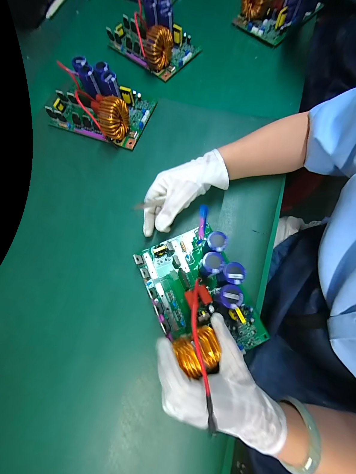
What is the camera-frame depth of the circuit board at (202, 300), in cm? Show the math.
Opposite edges: (135, 254), (216, 430)
Actual size across the line of sight ≈ 27.1 cm
Size in the image = √((216 - 135)² + (430 - 254)²) = 194 px
Focal length ≈ 190 px
Depth = focal length · actual size / size in the image = 190 · 27.1 / 194 = 26.5 cm
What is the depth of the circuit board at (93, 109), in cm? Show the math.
Opposite edges: (56, 90), (149, 119)
Actual size across the line of sight ≈ 19.1 cm
Size in the image = √((149 - 56)² + (119 - 90)²) = 97 px
Depth = focal length · actual size / size in the image = 190 · 19.1 / 97 = 37.4 cm
